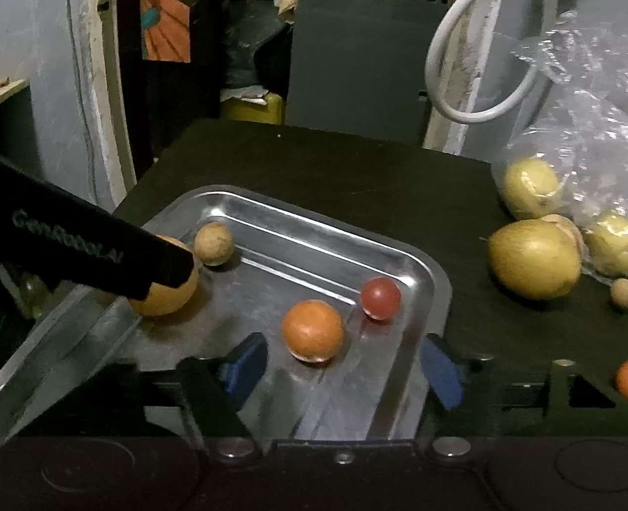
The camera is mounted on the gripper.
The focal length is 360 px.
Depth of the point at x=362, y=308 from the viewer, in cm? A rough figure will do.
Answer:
21
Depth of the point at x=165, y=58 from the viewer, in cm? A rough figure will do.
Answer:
135
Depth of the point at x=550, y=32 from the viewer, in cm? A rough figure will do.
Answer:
26
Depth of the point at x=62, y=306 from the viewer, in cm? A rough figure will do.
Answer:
18
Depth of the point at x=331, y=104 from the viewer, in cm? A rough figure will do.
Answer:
101
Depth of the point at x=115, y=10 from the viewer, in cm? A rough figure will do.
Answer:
57
